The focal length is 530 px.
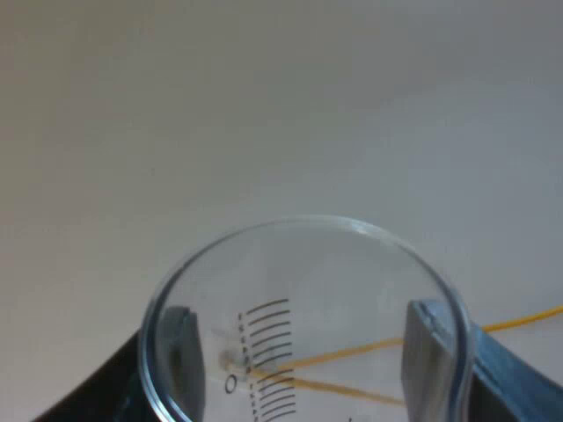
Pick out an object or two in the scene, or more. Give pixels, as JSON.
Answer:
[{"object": "clear measuring glass", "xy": [308, 308]}]

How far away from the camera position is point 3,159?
22.09 inches
